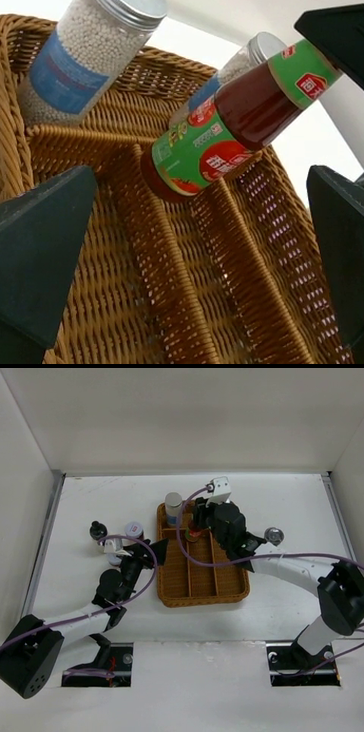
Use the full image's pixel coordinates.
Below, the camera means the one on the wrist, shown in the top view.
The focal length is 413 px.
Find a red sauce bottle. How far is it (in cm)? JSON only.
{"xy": [241, 123], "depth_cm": 25.5}
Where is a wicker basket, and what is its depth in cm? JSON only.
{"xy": [3, 102], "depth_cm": 27.5}
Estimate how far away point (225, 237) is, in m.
0.37
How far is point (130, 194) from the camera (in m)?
0.33
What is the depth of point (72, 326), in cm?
26.7
